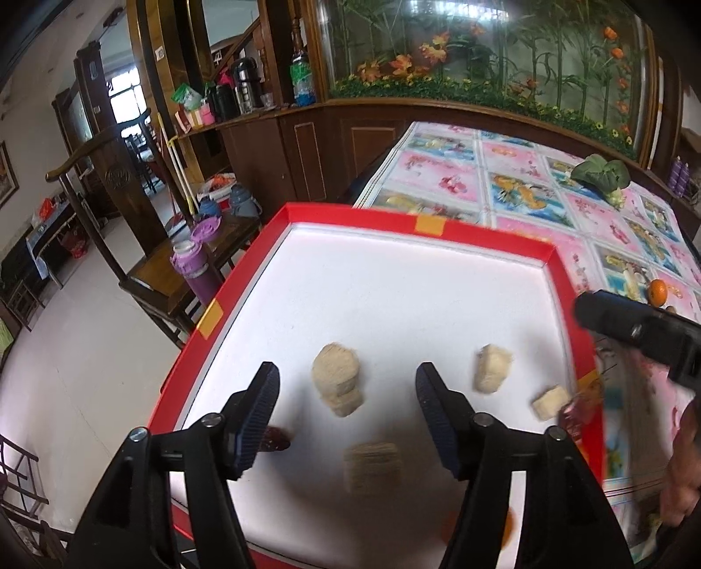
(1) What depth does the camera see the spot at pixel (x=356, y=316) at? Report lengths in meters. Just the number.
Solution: 0.186
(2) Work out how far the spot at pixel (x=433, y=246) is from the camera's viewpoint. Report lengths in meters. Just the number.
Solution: 0.230
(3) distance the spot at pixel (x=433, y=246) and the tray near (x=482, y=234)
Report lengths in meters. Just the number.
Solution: 0.046
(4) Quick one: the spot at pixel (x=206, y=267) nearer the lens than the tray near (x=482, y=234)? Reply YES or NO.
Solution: NO
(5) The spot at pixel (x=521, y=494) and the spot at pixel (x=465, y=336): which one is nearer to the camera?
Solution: spot at pixel (x=521, y=494)
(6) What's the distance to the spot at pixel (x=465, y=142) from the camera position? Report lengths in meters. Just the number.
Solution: 0.446
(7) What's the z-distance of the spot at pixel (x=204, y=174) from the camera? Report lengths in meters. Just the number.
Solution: 1.621
